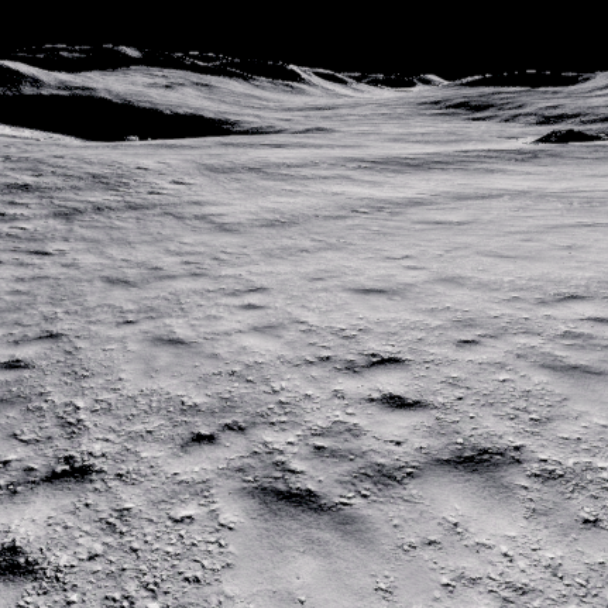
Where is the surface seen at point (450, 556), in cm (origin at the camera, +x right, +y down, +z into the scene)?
(109, 189, 336)

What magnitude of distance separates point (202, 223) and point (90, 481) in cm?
1337

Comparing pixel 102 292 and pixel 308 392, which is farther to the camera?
pixel 102 292

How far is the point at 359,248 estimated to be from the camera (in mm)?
12814

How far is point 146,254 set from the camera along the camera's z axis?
12923 mm

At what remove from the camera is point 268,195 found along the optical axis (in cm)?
2263

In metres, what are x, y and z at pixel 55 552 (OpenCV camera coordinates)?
(-2.05, 2.05, 3.52)

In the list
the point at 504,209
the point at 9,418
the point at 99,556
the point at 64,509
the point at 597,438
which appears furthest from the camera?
the point at 504,209

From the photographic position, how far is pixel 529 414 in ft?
16.5

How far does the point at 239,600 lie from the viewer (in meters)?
3.08

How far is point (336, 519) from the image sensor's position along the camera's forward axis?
12.2 ft

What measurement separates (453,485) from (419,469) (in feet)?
1.11

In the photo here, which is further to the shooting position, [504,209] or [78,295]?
[504,209]

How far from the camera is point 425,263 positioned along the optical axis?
433 inches

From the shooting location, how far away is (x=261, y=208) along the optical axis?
63.9ft

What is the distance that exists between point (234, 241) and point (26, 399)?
29.5 feet

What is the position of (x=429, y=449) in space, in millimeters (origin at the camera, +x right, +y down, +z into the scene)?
(1244, 1458, 4523)

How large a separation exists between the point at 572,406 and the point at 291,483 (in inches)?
128

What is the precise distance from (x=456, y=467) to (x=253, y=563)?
2078 millimetres

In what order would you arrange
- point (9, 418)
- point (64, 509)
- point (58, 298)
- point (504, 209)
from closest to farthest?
point (64, 509)
point (9, 418)
point (58, 298)
point (504, 209)

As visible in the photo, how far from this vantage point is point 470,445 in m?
4.56

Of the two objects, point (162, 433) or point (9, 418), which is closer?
point (162, 433)

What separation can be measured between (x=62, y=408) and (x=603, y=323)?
788 cm
